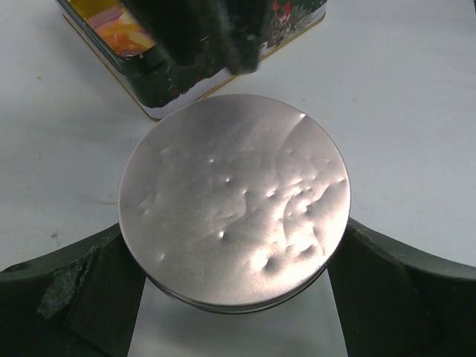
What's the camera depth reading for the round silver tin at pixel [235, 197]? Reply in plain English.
Approximately 9.7 centimeters.

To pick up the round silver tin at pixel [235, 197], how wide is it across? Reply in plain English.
The round silver tin at pixel [235, 197]: about 7.7 centimeters.

